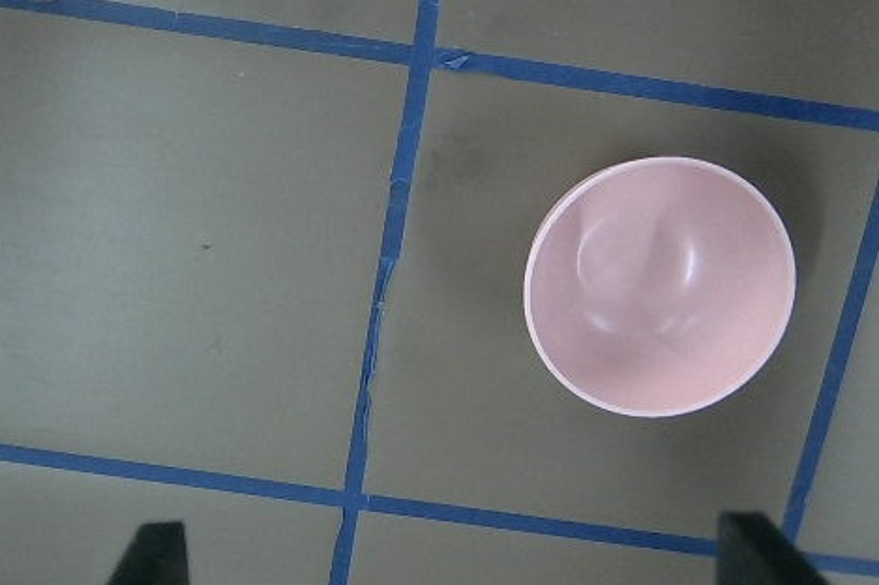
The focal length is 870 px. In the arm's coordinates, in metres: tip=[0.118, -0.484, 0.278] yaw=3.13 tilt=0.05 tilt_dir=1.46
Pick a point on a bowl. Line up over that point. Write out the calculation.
Bowl: pixel (662, 287)
Going straight down, the gripper lands at: (413, 251)
Offset right in the picture ≈ 0.125 m
Offset up in the picture ≈ -0.022 m
Picture right, in the arm's axes = (cos(yaw), sin(yaw)) = (cos(3.13), sin(3.13)) = (-1.000, 0.012)
Picture up, in the arm's axes = (-sin(yaw), cos(yaw)) = (-0.012, -1.000)
Move = offset right · picture right + offset up · picture up = 0.125 · (-1.000, 0.012) + (-0.022) · (-0.012, -1.000) = (-0.125, 0.024) m
New position = tip + move = (0.118, -0.484) + (-0.125, 0.024) = (-0.007, -0.460) m
Distance to move = √((-0.125)² + 0.024²) = 0.127 m
Lined up to begin with (within 0.02 m)? 0.127 ≥ 0.02, so no
